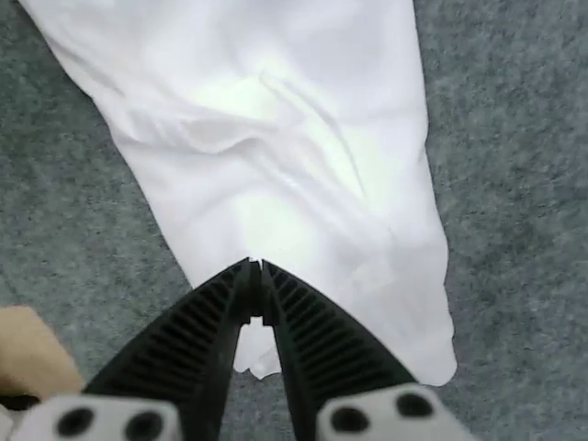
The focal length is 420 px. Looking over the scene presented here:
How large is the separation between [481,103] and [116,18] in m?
0.147

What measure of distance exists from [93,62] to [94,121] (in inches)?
0.94

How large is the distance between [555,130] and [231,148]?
136 mm

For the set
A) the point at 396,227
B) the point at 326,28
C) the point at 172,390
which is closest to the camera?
the point at 172,390

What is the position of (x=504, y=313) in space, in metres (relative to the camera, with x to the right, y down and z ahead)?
(0.113, 0.052, 0.219)

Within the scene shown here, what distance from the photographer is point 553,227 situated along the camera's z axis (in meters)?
0.196

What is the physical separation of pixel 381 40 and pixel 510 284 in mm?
136

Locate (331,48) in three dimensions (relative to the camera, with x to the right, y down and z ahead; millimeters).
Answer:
(16, -64, 161)

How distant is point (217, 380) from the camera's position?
0.309 ft

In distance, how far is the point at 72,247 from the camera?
0.202m

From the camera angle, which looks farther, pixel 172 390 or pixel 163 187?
pixel 163 187

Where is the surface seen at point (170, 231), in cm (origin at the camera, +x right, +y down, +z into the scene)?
(-5.4, 0.8, 19.2)

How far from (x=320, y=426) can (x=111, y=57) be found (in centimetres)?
15.3

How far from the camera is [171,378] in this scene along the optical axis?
84mm

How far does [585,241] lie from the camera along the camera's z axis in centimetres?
20.0

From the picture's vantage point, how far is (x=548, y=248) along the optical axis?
0.661 feet

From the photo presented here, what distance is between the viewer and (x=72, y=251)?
20.3 centimetres

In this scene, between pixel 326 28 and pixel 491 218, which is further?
pixel 491 218

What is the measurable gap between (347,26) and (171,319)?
12.2 cm

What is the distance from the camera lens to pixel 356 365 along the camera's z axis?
0.090m

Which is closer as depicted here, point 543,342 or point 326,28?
point 326,28

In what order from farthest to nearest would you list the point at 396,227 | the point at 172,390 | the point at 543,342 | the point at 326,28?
the point at 543,342
the point at 396,227
the point at 326,28
the point at 172,390

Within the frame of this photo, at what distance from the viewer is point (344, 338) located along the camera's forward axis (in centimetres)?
9.8
